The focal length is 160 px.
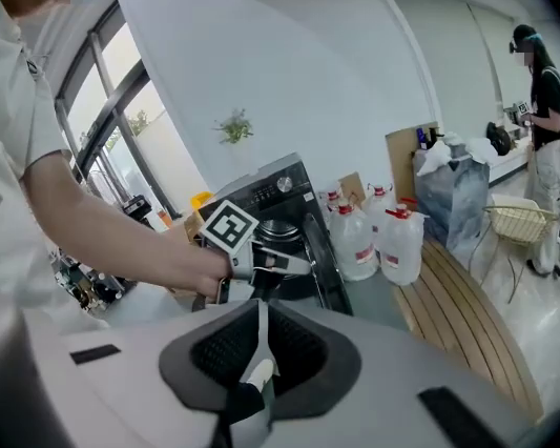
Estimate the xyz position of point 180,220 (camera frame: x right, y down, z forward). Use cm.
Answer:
(-121.8, -4.8, 172.9)

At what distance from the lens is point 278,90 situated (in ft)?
3.46

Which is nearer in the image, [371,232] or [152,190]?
[371,232]

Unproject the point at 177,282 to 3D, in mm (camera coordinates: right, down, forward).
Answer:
(-151, 87, 199)

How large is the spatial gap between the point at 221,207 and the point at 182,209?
214.4 cm

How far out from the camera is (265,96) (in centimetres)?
107.5

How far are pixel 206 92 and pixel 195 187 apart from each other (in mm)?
1099

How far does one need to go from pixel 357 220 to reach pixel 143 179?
8.577 ft

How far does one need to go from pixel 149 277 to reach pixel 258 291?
182 millimetres

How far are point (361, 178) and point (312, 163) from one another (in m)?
0.47

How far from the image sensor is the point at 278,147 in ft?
4.16

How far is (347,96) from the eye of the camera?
1040mm

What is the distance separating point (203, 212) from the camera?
776 millimetres

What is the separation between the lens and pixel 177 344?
0.05 metres

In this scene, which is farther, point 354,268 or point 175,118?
point 175,118

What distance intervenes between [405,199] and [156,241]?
1.13m

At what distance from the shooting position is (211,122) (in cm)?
117.5

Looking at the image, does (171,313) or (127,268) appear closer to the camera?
(127,268)

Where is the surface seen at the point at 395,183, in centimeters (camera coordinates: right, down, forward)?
(109.8, -38.0, 133.8)

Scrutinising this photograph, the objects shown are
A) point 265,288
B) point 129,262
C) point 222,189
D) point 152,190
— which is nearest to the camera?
point 129,262

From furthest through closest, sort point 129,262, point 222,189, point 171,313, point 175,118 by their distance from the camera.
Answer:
point 171,313 → point 175,118 → point 222,189 → point 129,262

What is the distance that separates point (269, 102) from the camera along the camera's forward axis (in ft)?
3.60

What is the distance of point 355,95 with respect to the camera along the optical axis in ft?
3.38
